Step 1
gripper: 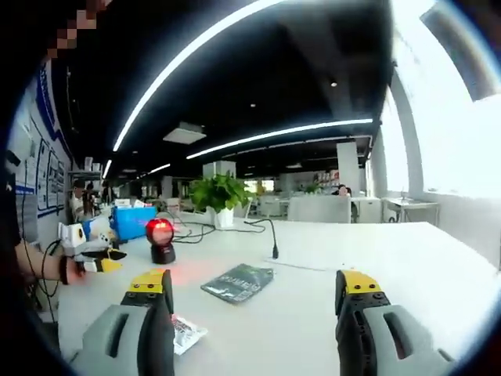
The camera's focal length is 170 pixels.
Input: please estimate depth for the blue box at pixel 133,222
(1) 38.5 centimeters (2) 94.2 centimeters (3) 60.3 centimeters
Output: 3
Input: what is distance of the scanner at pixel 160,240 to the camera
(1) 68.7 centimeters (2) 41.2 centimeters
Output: 2
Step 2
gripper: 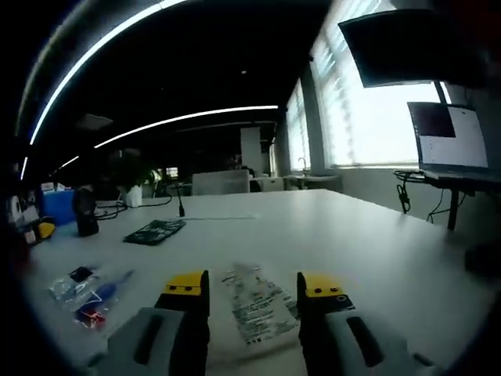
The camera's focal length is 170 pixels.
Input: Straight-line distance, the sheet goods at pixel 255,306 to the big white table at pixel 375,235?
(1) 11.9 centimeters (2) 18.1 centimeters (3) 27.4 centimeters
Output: 3
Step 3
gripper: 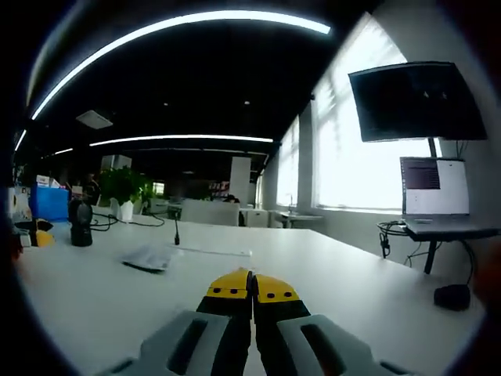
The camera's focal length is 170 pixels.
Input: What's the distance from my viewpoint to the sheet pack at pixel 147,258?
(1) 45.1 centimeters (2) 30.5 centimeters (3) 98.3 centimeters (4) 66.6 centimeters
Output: 2
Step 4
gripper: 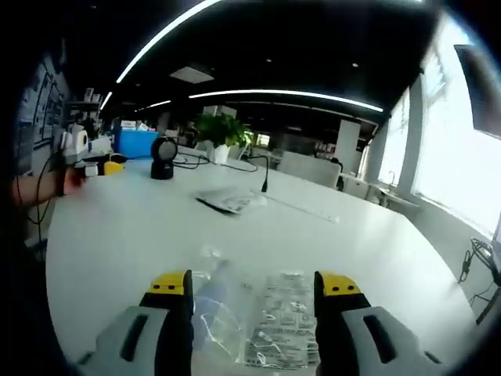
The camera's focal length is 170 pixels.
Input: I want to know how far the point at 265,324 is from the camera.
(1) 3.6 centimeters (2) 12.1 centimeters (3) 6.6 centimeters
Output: 2
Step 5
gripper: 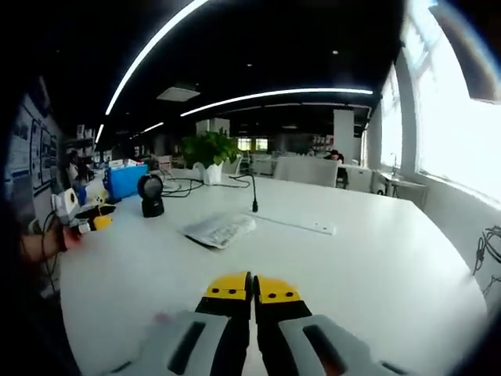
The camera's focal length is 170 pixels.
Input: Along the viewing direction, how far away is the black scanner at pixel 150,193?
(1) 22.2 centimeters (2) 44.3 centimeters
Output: 2
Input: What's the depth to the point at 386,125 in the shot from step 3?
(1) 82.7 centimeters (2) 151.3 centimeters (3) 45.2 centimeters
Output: 3
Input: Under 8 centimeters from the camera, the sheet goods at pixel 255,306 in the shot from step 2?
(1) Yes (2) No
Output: 2
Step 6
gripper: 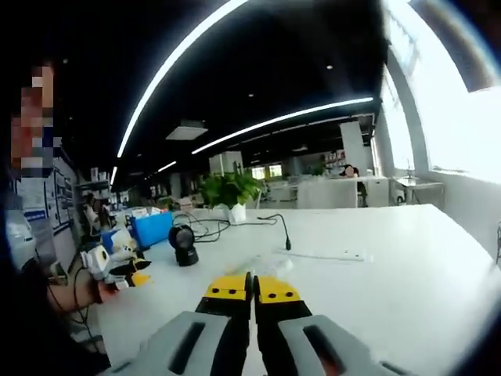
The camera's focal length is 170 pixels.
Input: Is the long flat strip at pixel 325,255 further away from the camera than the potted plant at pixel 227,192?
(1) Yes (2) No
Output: 2
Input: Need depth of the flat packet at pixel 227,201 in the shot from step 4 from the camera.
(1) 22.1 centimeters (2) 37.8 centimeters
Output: 2
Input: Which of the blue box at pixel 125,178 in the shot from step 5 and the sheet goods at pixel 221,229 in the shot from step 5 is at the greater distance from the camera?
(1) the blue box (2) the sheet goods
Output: 1
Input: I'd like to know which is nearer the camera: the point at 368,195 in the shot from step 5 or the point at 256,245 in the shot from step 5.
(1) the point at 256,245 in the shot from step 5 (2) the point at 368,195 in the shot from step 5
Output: 1
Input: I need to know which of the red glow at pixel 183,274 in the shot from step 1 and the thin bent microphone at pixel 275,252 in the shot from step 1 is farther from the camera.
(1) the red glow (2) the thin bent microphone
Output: 2
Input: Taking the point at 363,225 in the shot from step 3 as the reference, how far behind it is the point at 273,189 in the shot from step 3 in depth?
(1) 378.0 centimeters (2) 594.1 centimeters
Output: 1
